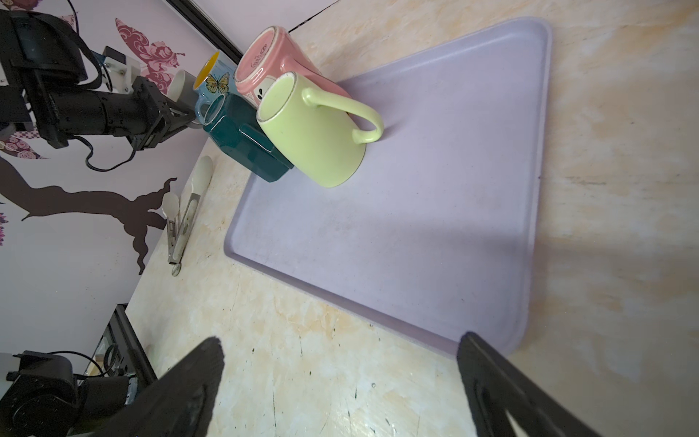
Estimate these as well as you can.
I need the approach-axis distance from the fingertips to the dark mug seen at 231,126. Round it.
25 cm.

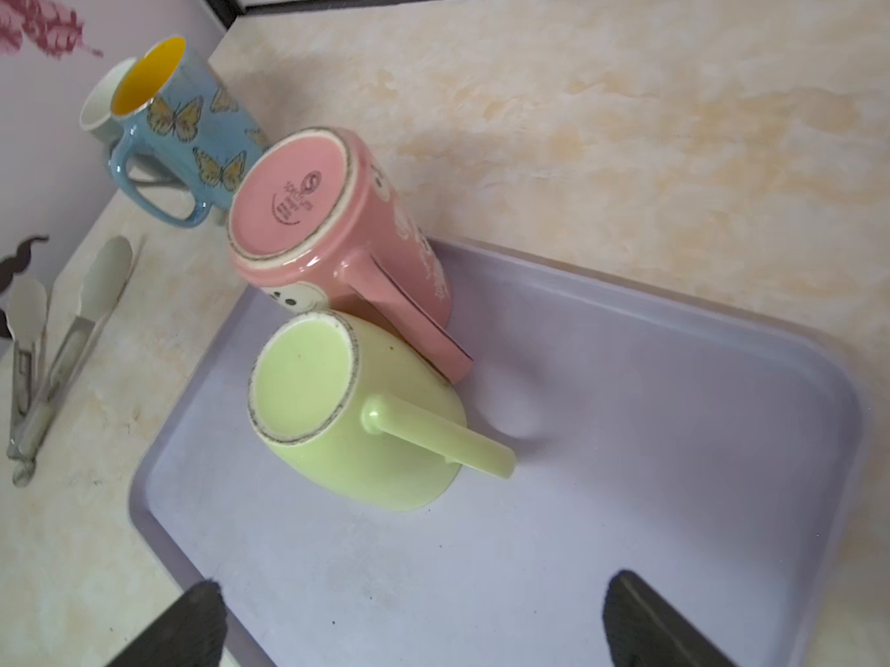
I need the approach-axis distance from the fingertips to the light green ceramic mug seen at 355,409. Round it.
9 cm.

